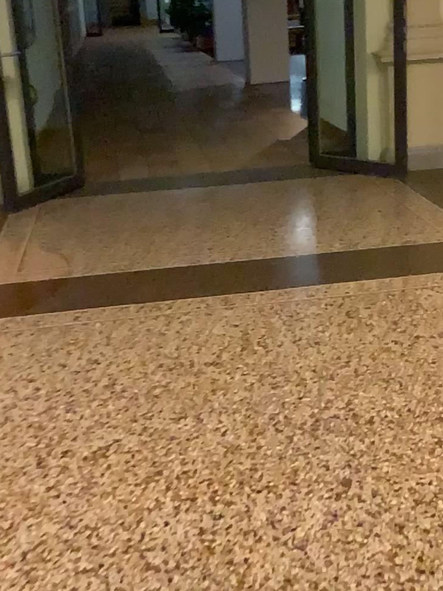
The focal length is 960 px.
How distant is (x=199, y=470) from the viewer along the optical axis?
294cm

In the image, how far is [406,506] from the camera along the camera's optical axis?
266cm

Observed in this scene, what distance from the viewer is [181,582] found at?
7.93 feet

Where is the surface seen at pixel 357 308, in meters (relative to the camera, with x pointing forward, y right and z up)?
(4.18, 0.59, -0.06)

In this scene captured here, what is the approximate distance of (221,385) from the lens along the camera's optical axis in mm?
3530

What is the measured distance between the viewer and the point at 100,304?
444 cm

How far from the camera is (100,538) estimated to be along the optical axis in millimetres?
2631

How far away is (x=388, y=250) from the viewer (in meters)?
4.90

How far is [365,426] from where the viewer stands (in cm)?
314

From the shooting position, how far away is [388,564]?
7.93ft

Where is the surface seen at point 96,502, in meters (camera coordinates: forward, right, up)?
(2.80, -0.36, -0.59)
